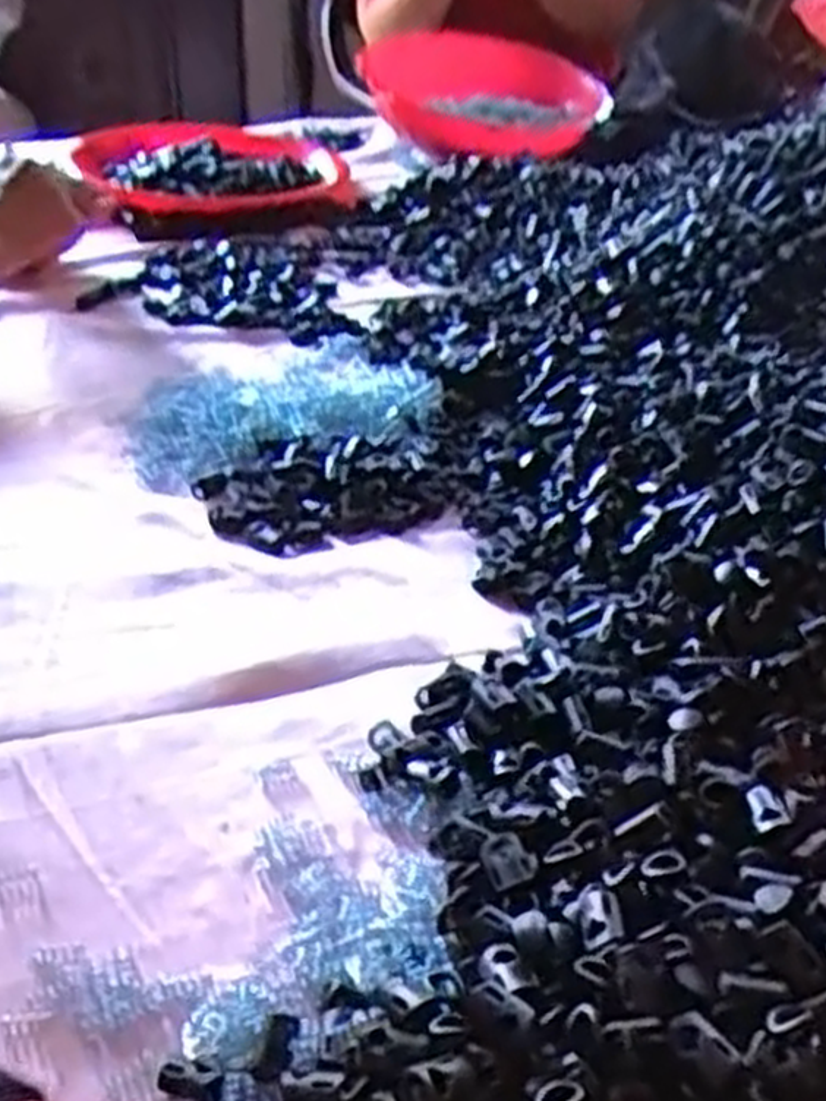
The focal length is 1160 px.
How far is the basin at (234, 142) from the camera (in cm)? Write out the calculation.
Endpoints: (86, 182), (346, 162)
Actual span ≈ 23.1 cm
Span in pixels = sqrt((346 - 86)^2 + (182 - 162)^2) = 261 px
Depth = focal length * actual span / span in pixels = 1160 * 23.1 / 261 = 102.7 cm
